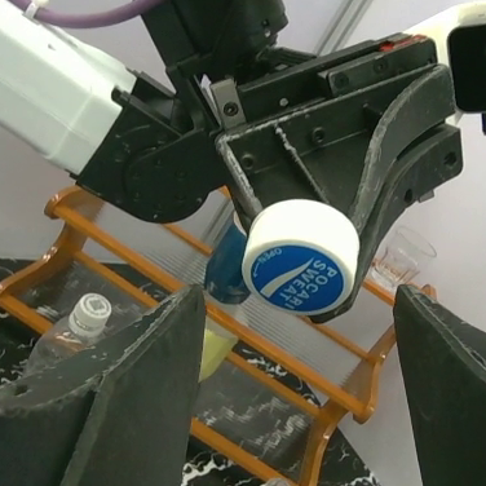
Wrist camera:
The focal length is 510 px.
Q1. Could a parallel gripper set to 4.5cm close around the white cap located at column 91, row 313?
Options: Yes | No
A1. Yes

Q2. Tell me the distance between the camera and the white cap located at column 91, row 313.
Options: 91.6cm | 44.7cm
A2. 44.7cm

